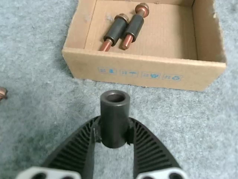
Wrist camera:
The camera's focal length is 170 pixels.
> Let me know the depth of the cardboard box at x=145, y=71. (Unit: inches)
Approximately 6.5 inches.
> Estimate the camera's range to pixel x=94, y=103. (Unit: inches)
Approximately 7.3 inches.
> What distance is pixel x=88, y=11 from the camera at? (Unit: inches)
Approximately 8.7 inches.
> Depth-wise, pixel x=118, y=128 or pixel x=139, y=47: which comes first?
Pixel x=118, y=128.
> distance camera pixel x=85, y=146
(Unit: inches)
Approximately 3.7 inches.
> I want to know how far pixel x=88, y=11 is from the cardboard box at x=145, y=71. (Unit: inches)
Approximately 4.8 inches.
> Find the real distance, not the image one, between pixel x=118, y=128 and pixel x=139, y=47. (Unit: inches)
Approximately 5.4 inches.
> How much distance lies between pixel x=85, y=146 and pixel x=179, y=109, point to point? (Unit: inches)
Approximately 4.8 inches.
